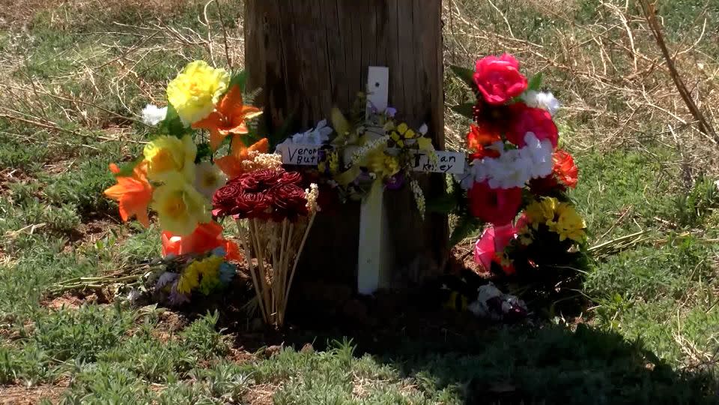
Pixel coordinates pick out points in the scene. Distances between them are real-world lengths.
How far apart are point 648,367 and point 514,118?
3.90 feet

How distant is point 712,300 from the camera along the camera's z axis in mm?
3844

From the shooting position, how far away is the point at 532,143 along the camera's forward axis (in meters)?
3.69

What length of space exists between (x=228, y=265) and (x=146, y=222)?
43cm

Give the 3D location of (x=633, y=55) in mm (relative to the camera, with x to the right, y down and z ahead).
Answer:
(2063, -1109, 6508)

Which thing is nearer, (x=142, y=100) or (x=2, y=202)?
(x=2, y=202)

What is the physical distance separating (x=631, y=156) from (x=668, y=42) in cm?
222

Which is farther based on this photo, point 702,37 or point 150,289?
point 702,37

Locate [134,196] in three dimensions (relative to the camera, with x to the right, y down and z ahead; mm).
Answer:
(-934, -23, 3584)

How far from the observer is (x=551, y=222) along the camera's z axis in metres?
3.88

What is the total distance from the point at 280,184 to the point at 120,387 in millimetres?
912

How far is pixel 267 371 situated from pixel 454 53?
3914mm

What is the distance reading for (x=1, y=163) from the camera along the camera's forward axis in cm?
516

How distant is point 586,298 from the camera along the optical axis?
391 centimetres

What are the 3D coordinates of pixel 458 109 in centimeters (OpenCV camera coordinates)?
(44, -41, 384)

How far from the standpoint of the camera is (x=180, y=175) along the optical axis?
349 cm

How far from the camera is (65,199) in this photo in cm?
480

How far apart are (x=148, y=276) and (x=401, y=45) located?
4.91ft

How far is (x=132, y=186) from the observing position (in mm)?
3590

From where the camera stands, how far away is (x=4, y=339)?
3.37 metres

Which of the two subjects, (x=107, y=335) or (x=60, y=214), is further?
(x=60, y=214)

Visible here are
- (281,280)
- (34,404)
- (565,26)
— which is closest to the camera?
(34,404)

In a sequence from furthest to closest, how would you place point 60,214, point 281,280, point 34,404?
1. point 60,214
2. point 281,280
3. point 34,404
